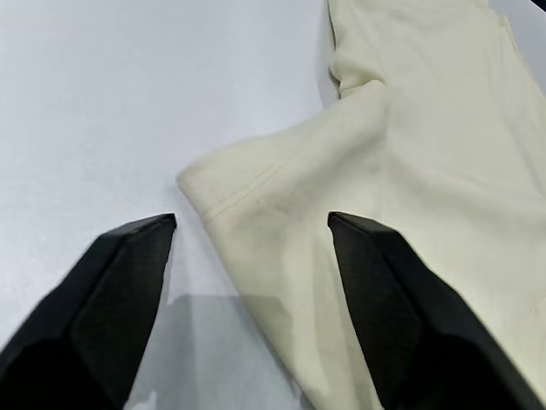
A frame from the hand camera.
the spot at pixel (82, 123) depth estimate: 0.11 meters
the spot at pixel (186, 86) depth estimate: 0.14 meters
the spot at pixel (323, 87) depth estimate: 0.19 meters
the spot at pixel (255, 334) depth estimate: 0.10 meters
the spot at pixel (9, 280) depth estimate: 0.08 meters
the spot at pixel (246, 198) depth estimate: 0.10 meters
